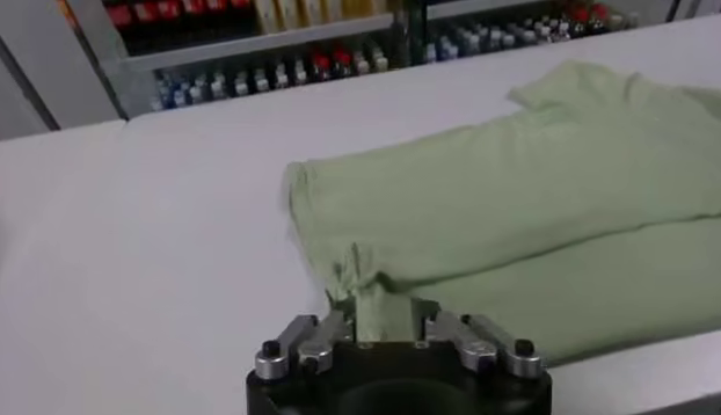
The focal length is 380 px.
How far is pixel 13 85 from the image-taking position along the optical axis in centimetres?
176.4

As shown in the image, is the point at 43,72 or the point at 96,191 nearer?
the point at 96,191

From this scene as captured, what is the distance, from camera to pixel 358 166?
1.492 feet

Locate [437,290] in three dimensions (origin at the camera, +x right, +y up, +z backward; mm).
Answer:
(63, -67, -309)

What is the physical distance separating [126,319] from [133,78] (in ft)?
4.153

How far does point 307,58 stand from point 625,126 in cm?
124.0

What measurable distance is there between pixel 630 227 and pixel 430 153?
215 millimetres

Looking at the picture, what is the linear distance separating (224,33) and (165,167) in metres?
0.912

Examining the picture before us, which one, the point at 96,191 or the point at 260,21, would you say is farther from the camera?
the point at 260,21

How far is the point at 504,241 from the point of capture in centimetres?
33.7

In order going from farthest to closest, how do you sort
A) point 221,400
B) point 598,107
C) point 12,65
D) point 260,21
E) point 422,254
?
point 12,65
point 260,21
point 598,107
point 422,254
point 221,400

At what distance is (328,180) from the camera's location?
17.18 inches

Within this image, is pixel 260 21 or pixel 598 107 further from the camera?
pixel 260 21

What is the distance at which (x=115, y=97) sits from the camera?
1192 mm

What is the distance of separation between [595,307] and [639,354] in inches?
1.55

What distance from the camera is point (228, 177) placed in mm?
465

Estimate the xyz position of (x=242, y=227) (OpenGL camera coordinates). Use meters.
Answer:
(-0.121, -0.021, -0.392)

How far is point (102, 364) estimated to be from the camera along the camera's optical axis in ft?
0.935

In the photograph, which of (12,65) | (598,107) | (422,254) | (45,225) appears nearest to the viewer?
(422,254)

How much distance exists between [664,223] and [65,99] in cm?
232.8

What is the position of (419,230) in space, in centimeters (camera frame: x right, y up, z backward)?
(5.5, -2.1, -35.8)

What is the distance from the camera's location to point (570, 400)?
0.234 metres

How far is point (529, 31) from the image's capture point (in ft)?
4.706
